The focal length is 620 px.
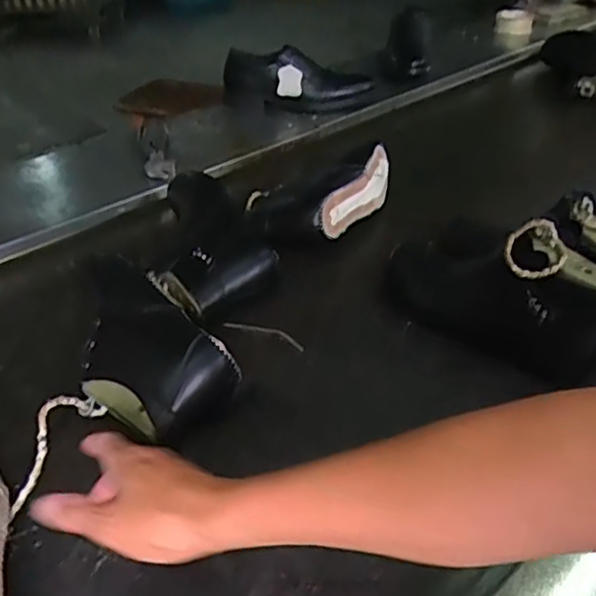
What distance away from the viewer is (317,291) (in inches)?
29.09

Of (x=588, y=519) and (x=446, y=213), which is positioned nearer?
(x=588, y=519)

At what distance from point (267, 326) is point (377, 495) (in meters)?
0.358

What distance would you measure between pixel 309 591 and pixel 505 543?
0.184 meters

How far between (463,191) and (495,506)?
1142 millimetres

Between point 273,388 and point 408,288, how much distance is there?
0.629 feet

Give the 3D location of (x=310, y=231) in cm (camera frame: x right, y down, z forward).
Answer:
(1.5, -8.2, 77.3)

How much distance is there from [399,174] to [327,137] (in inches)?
12.24

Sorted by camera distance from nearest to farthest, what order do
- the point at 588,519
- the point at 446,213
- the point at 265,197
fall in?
the point at 588,519 < the point at 265,197 < the point at 446,213

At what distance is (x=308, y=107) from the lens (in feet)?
3.563

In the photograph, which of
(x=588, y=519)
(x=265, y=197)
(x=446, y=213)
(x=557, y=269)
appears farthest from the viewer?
(x=446, y=213)

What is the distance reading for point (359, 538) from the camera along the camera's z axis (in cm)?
36.9

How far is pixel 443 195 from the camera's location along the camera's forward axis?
55.50 inches

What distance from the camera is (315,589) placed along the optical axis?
0.467 m

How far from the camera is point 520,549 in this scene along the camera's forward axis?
1.116 feet

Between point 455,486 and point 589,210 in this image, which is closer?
point 455,486

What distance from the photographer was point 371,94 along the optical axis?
1138mm

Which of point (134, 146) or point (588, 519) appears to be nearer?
point (588, 519)

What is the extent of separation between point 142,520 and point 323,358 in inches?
12.63

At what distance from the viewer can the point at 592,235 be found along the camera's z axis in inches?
24.63

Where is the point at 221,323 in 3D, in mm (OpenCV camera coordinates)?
(-86, 28, 695)

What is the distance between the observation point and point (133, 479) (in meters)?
0.406

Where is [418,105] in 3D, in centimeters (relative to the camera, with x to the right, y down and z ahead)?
(24.2, -38.6, 124.9)
